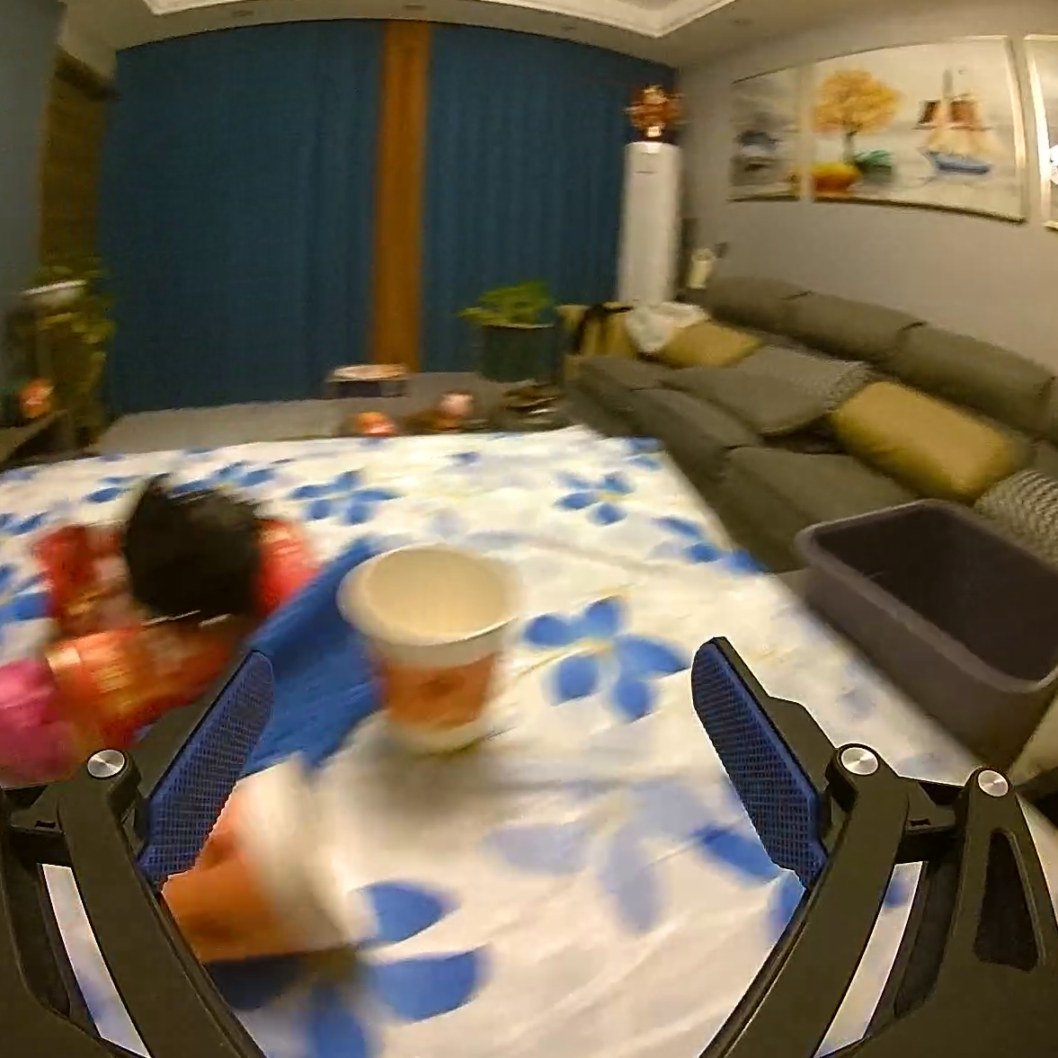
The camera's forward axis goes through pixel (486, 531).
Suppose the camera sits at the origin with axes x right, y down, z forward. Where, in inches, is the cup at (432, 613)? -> (-0.9, 2.0, 9.9)
